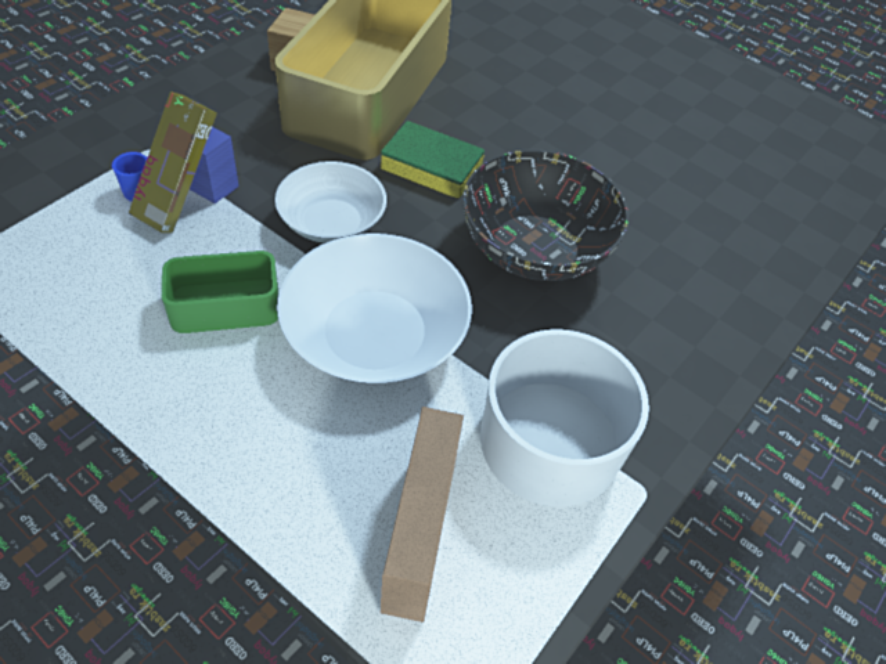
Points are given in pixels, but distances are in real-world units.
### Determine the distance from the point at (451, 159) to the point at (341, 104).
About 13.1 centimetres

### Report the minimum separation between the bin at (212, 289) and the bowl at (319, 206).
About 4.4 centimetres

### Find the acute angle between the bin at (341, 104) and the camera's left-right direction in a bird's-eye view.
About 69 degrees

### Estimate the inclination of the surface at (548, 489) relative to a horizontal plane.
About 88 degrees

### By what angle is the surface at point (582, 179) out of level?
About 72 degrees

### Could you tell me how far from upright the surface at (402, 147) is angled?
About 90 degrees

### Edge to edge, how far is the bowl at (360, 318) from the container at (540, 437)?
About 4.3 centimetres

